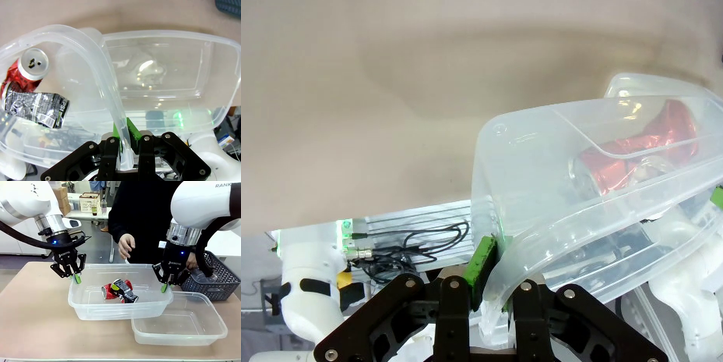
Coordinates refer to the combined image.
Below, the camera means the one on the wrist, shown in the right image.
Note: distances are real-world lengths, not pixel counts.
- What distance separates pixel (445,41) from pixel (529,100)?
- 4.9 in
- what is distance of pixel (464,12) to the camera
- 8.7 in
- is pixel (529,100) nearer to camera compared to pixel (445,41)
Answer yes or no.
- no
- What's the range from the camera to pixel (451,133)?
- 12.5 in
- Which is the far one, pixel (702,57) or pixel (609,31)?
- pixel (702,57)
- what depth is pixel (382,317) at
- 3.5 in
